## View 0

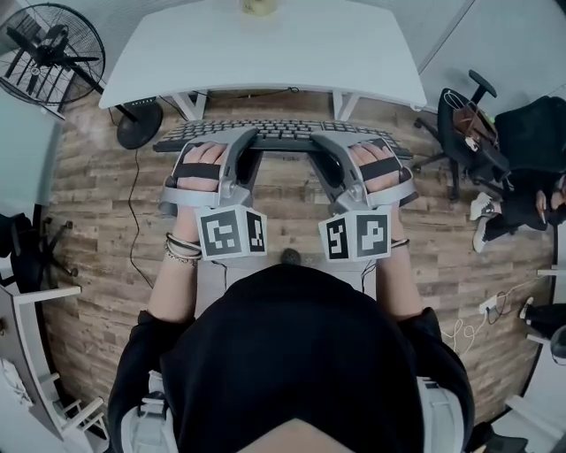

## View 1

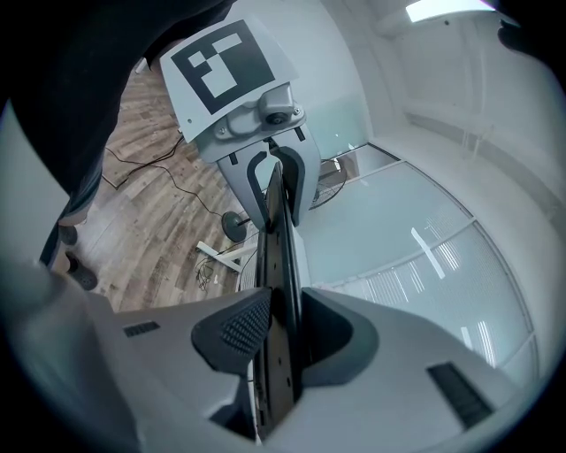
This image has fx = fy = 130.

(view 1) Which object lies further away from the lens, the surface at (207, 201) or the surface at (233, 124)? the surface at (207, 201)
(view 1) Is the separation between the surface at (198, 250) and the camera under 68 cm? nope
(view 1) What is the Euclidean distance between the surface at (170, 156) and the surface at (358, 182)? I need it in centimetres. ~202.7 cm
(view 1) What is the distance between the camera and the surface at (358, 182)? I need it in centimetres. ~138.8 cm
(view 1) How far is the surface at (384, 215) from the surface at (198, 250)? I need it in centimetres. ~165.2 cm
